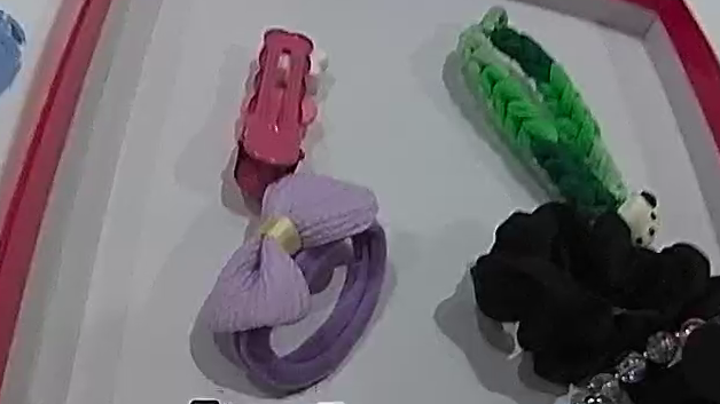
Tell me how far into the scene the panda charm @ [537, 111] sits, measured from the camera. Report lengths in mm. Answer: 196 mm
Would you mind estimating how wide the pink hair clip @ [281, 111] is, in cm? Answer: 1.9 cm
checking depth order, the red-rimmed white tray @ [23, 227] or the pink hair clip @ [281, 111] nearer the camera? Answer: the red-rimmed white tray
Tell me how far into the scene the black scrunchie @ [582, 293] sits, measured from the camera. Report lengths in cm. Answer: 15.3 cm
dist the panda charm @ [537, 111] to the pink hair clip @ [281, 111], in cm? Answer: 7.8 cm
